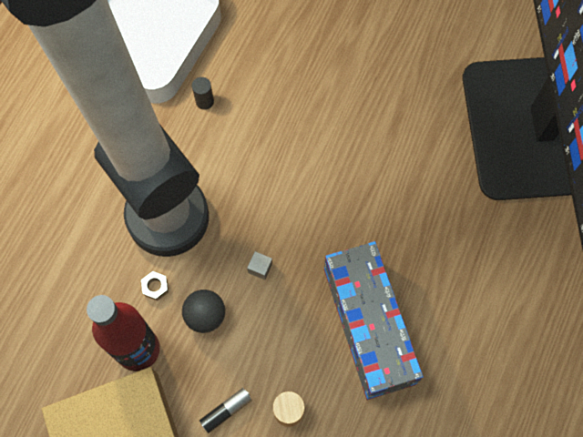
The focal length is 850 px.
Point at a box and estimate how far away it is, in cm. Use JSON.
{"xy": [372, 320], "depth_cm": 108.2}
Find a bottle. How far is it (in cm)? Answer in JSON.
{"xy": [123, 333], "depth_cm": 97.8}
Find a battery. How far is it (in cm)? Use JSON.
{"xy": [225, 410], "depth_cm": 109.3}
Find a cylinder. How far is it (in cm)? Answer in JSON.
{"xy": [202, 93], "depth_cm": 121.1}
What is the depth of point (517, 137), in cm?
123.1
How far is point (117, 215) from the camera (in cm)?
120.4
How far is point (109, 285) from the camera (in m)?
1.170
